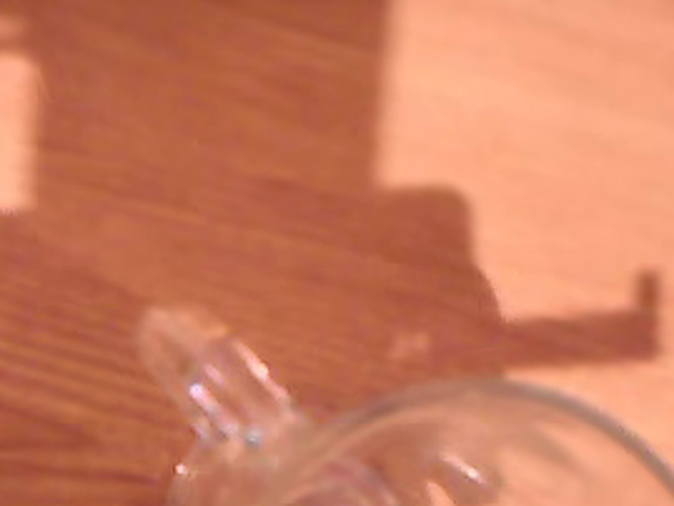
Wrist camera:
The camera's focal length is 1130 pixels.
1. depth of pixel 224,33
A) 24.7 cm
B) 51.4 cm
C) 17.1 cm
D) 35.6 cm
A
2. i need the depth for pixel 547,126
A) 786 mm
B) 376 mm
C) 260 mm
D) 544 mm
C
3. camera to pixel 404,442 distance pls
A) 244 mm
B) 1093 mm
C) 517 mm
A
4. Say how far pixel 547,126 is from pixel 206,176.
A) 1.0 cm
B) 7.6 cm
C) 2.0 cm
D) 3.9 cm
B
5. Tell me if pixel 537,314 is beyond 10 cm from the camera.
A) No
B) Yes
B
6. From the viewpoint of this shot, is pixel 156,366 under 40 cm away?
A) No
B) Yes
B
